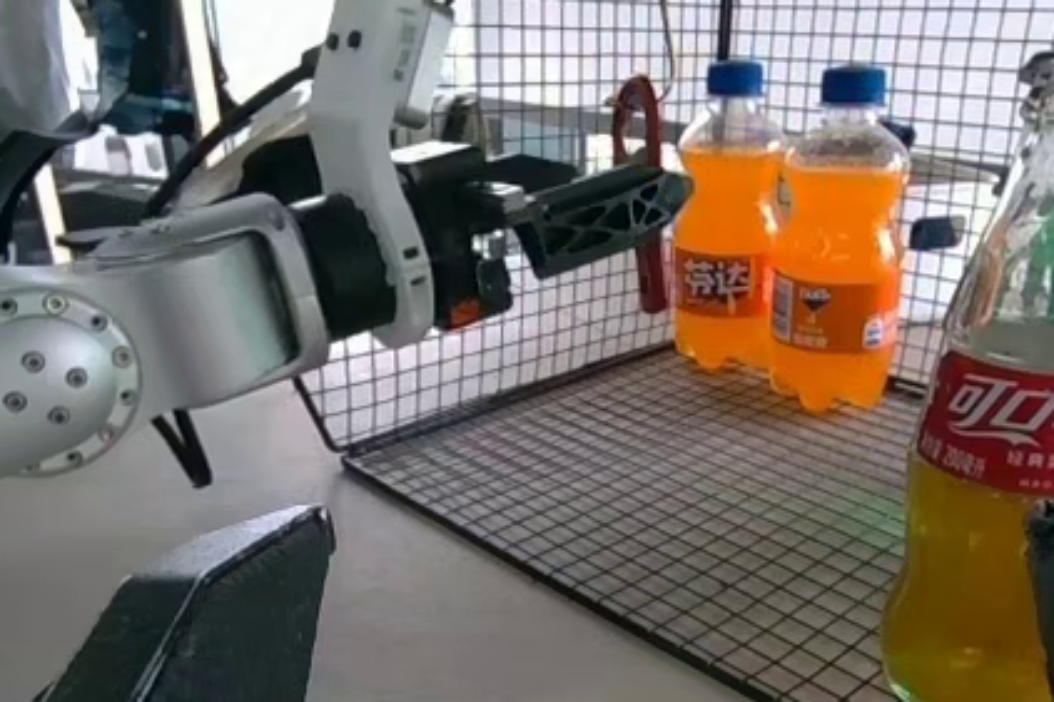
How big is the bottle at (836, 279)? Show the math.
Real size ≈ 15.7 cm
Endpoints: (828, 410), (850, 67)
Size in pixels = √((850 − 828)² + (410 − 67)²) = 344 px
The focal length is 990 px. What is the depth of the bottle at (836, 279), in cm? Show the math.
Distance = focal length × real size / size in pixels = 990 × 15.7 / 344 = 45.2 cm
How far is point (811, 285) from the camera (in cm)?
46.0
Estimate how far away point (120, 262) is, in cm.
28.3
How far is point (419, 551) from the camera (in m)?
0.373
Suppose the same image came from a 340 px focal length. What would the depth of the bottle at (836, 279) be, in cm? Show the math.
Distance = focal length × real size / size in pixels = 340 × 15.7 / 344 = 15.5 cm
